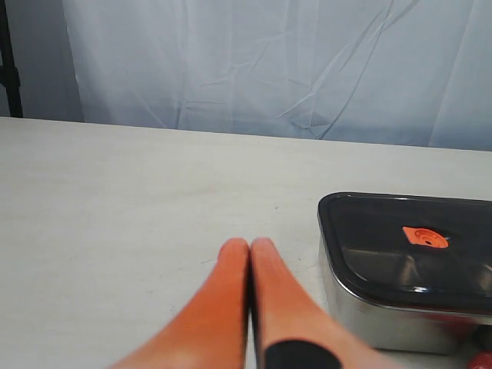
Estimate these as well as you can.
Along the gripper's pointing direction, how far is the fingertip plane from the lid @ (407,251) in cm?
Roughly 18 centimetres ahead of the tips.
Operator question: is the lid @ (407,251) on the right of the gripper? True or false?
true
